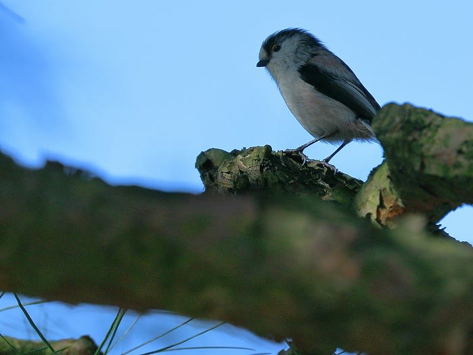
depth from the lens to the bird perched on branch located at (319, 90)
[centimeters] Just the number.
44.5
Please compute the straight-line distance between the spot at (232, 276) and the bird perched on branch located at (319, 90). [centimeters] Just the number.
25.4
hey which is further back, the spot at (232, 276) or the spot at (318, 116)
spot at (318, 116)
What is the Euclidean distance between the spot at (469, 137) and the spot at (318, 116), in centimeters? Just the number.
21.3
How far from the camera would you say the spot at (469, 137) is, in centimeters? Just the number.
22.9
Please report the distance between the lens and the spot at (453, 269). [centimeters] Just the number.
19.9
